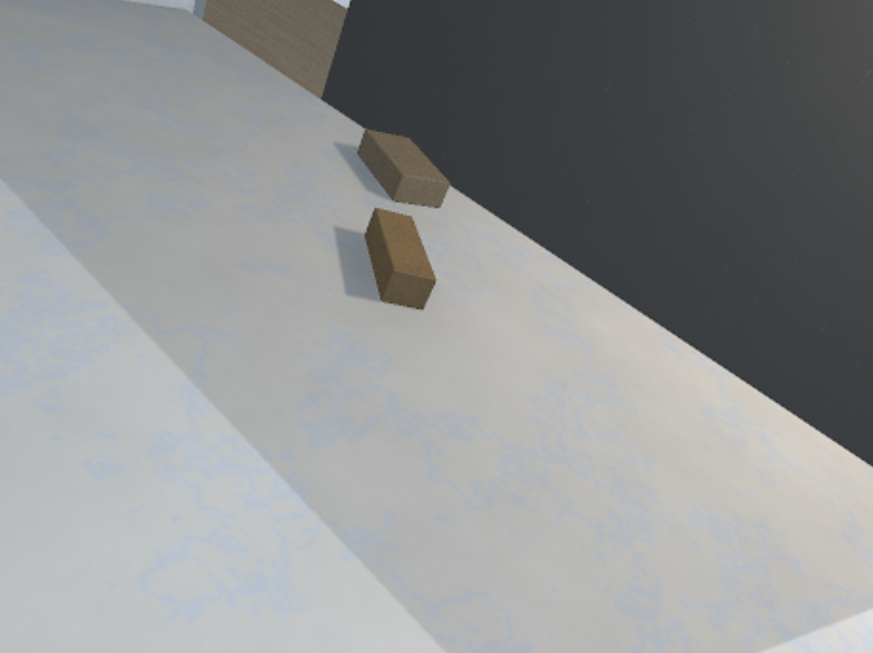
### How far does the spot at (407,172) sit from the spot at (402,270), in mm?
172 mm

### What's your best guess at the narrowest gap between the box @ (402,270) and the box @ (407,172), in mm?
76 mm

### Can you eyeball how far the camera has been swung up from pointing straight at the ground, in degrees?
59 degrees

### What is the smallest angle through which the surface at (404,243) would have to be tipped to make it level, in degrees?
0 degrees

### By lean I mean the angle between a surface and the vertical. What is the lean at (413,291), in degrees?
0 degrees

